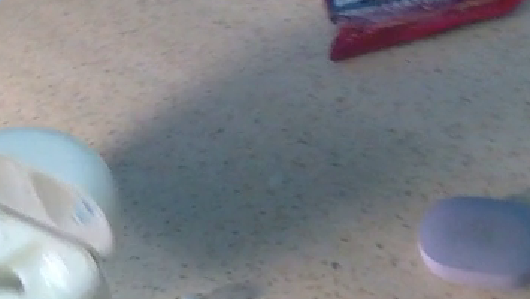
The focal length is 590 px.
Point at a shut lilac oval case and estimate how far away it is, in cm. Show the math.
Location: (485, 241)
Edges: (483, 287), (490, 197)
Size in pixels = √((490 − 483)² + (287 − 197)²) = 90 px
Physical size ≈ 4.3 cm
Distance = focal length × physical size ÷ size in pixels = 590 × 4.3 ÷ 90 = 28.2 cm
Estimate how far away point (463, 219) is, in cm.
28.0
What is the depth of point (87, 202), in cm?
11.9
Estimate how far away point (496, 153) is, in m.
0.32
